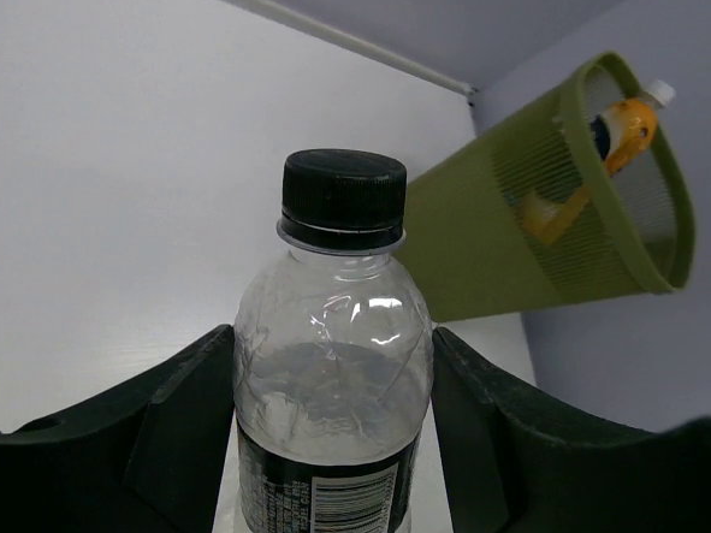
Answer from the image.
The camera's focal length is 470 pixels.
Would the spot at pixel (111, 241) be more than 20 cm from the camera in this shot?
Yes.
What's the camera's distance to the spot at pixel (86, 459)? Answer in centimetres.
Roughly 6.4 cm.
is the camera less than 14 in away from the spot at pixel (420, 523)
No.
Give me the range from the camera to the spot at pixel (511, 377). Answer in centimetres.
Roughly 9.7 cm.
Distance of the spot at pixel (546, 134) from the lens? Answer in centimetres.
Roughly 45.4 cm.
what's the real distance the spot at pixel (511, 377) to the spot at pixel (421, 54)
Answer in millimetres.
Roughly 804 mm.
